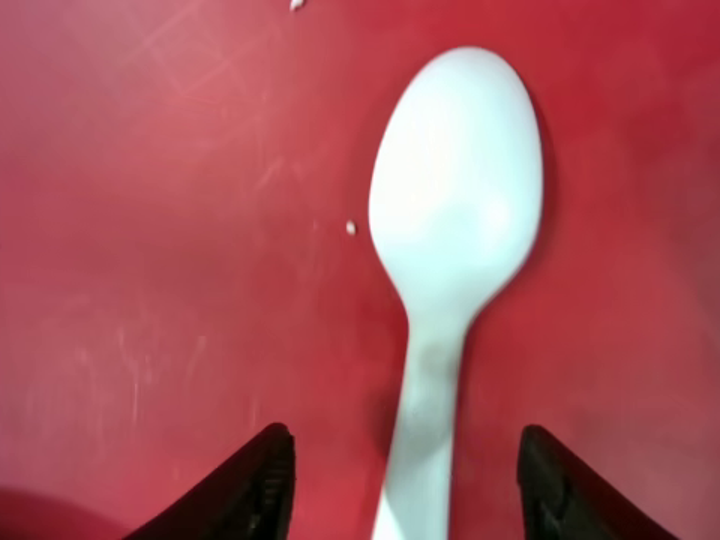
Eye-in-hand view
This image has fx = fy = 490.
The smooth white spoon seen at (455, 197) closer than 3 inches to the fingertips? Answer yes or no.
Yes.

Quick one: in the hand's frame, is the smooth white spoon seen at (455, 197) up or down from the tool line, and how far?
Up: 1.7 inches.

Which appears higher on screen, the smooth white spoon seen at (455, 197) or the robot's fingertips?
The smooth white spoon seen at (455, 197).

